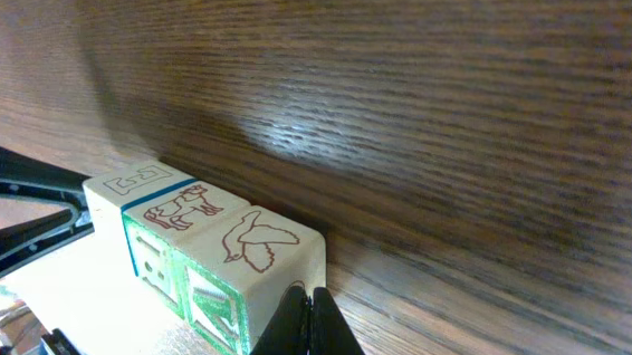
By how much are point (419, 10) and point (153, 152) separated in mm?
126

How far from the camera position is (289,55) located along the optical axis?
0.307ft

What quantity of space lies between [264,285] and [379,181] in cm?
3.8

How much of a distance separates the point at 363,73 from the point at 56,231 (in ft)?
0.446

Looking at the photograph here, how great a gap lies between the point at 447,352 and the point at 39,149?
11.78 inches

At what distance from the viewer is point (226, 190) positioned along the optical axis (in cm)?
13.1

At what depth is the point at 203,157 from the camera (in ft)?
0.436

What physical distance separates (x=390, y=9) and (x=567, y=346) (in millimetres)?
78

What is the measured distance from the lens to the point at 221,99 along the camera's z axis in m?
0.116

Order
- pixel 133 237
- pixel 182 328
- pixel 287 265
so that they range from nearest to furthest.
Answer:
pixel 287 265
pixel 133 237
pixel 182 328

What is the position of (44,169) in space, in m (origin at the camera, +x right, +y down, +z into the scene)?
(-0.104, -0.003, 0.134)

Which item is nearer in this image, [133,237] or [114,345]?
[133,237]

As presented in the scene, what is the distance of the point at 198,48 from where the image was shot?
4.51 inches

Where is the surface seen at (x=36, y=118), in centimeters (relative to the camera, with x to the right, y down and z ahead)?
(-19.4, -4.1, 24.2)

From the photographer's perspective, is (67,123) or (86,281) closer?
(67,123)

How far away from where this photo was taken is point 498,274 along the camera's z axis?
7.9 centimetres

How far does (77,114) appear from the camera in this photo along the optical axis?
0.636 feet

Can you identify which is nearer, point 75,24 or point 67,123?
point 75,24

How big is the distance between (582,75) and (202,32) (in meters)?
0.098

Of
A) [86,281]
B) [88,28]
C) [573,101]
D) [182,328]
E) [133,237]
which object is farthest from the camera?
[86,281]

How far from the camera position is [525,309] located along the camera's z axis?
7.9 centimetres

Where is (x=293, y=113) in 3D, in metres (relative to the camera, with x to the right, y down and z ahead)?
(-0.006, -0.018, 0.099)

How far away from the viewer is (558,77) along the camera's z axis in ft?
0.202
